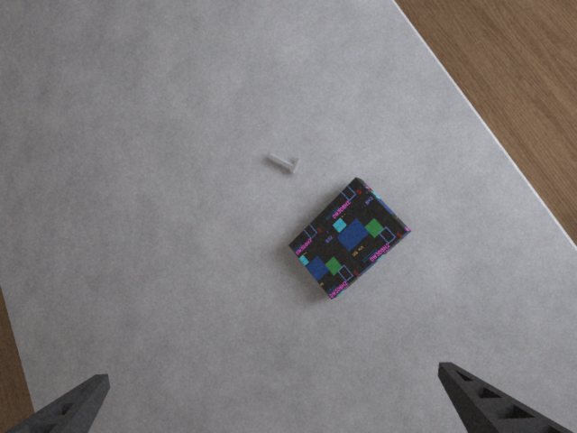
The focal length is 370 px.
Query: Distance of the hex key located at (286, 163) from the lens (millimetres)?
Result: 403mm, roughly.
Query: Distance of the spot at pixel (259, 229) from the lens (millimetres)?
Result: 425mm, roughly.
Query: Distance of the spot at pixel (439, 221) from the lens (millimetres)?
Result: 335mm, roughly.
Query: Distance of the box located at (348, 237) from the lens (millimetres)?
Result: 353mm, roughly.
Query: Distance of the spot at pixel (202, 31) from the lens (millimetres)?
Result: 472mm, roughly.
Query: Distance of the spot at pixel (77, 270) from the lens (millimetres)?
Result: 580mm, roughly.
